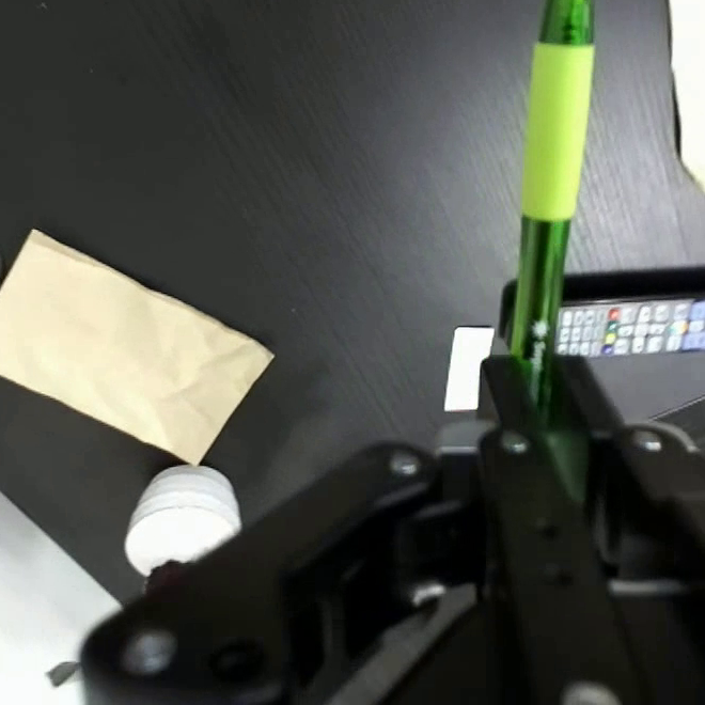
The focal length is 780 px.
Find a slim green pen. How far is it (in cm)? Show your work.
Position in the image: (561, 65)
Edges: (523, 170), (581, 175)
Span in the image = √((581 - 523)² + (175 - 170)²) = 58 px
True span ≈ 1.0 cm
Distance = focal length · true span / span in the image = 780 · 1.0 / 58 = 13.4 cm
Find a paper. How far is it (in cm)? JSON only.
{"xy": [106, 345], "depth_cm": 49.8}
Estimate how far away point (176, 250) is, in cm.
47.2
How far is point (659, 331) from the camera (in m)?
0.537
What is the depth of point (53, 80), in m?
0.409
